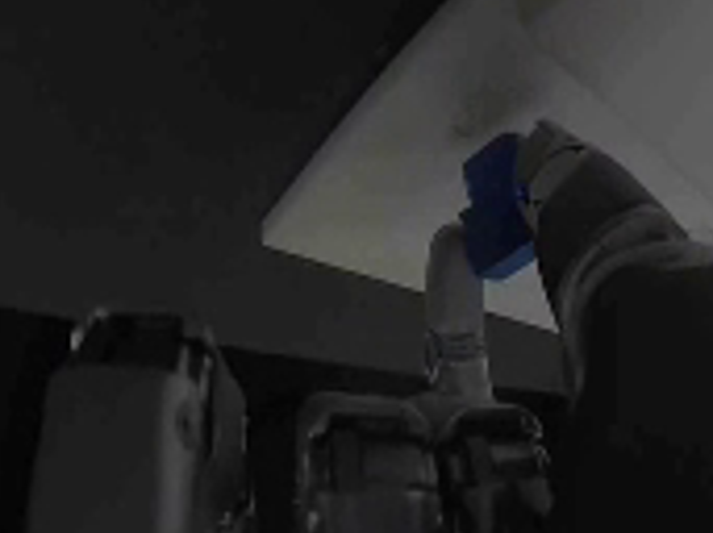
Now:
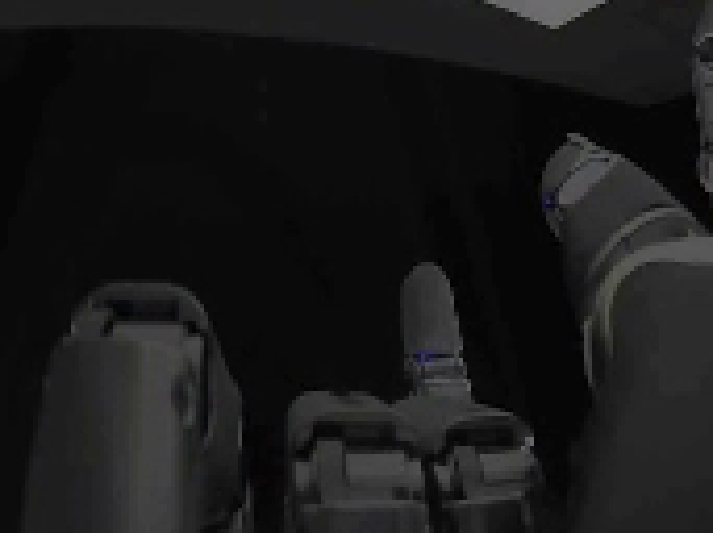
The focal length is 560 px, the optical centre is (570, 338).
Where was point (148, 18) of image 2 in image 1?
[387, 366]
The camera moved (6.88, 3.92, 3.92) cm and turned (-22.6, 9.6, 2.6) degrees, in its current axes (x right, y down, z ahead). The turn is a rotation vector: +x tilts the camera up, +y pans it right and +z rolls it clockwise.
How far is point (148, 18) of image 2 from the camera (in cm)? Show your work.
Same point in image 1: (387, 366)
Lens distortion: too large to triangulate
Depth: about 22.0 cm
